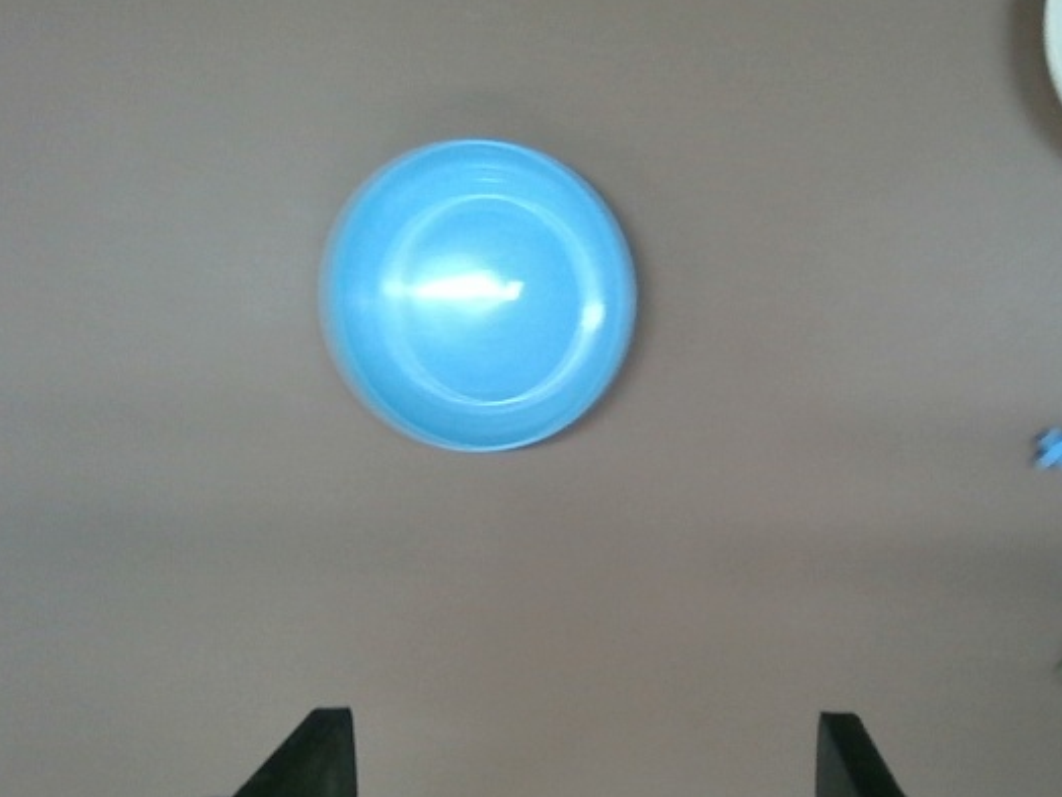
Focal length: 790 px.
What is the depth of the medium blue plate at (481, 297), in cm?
51.7
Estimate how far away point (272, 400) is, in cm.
54.9
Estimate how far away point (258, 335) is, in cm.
54.3
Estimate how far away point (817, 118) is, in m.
0.509
